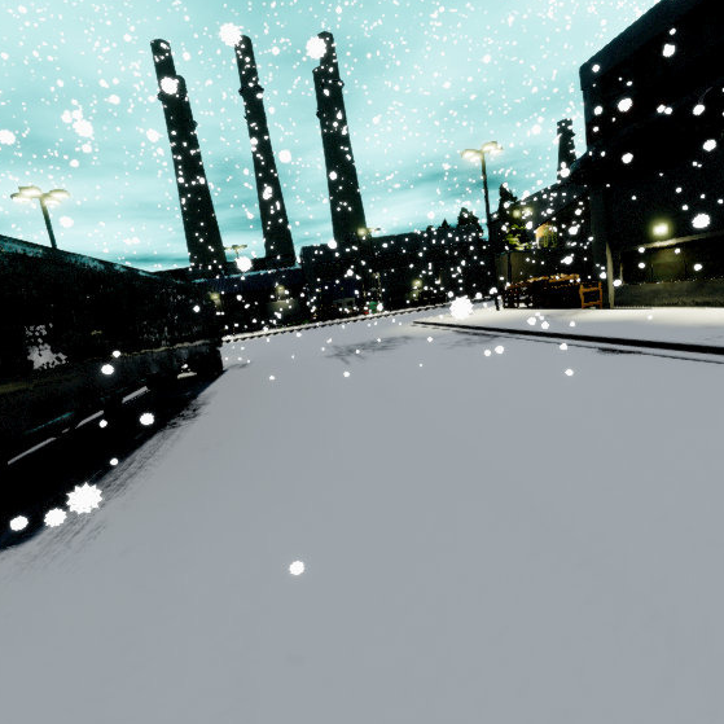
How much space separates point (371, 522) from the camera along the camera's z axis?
14.7 ft

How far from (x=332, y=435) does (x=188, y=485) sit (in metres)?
2.54

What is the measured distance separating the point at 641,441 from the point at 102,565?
21.9 ft

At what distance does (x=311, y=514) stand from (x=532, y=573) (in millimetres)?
2489

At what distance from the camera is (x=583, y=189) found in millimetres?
64224

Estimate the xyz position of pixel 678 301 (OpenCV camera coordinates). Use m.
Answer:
(12.57, -2.40, 16.46)

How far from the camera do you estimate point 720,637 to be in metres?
2.54

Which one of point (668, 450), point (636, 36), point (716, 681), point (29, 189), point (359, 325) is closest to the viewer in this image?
point (716, 681)

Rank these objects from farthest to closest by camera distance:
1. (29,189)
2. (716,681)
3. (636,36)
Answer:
(29,189)
(636,36)
(716,681)

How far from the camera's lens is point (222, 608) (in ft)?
11.5

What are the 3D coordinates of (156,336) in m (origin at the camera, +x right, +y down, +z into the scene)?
(-5.59, -0.69, 11.29)

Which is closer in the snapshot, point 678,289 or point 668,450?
point 668,450

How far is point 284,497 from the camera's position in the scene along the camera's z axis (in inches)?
213

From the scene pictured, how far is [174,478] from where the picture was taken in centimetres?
675

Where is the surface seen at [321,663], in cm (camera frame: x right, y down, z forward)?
(-27, 206, 281)

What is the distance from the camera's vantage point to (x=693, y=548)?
11.0 ft

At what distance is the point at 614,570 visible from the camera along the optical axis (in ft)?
10.6

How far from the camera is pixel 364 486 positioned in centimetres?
538

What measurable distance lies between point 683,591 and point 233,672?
322cm

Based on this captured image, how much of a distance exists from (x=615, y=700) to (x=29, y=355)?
7.52 meters

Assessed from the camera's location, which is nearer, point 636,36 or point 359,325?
point 636,36

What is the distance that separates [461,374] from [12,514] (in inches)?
374

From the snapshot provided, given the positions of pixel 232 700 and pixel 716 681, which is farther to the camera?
pixel 232 700
